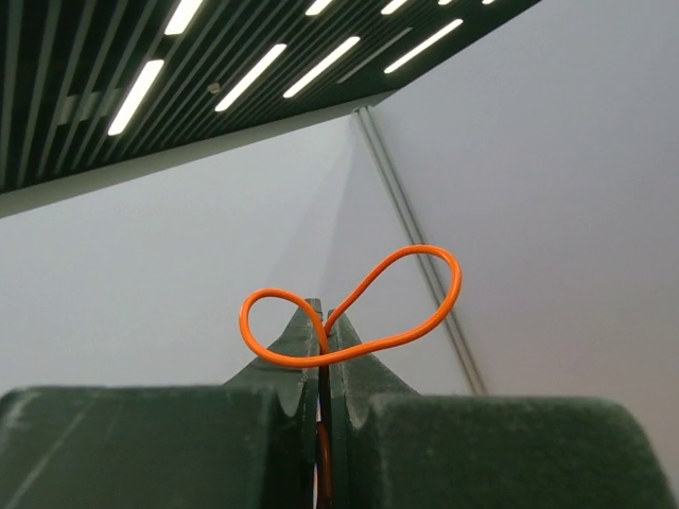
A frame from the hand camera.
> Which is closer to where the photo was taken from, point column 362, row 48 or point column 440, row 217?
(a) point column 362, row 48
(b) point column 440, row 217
b
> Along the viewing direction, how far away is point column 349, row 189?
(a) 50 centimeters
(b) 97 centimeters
b
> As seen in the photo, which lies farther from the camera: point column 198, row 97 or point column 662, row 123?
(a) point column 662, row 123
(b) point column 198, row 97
b
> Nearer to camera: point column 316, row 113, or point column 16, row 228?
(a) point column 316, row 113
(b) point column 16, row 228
b
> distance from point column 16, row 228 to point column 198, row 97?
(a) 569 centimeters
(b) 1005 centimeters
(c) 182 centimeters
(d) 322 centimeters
d
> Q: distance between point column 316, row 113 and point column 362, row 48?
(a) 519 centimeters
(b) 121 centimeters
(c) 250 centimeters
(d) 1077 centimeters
b
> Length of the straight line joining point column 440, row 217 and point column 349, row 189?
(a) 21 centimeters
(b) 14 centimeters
a
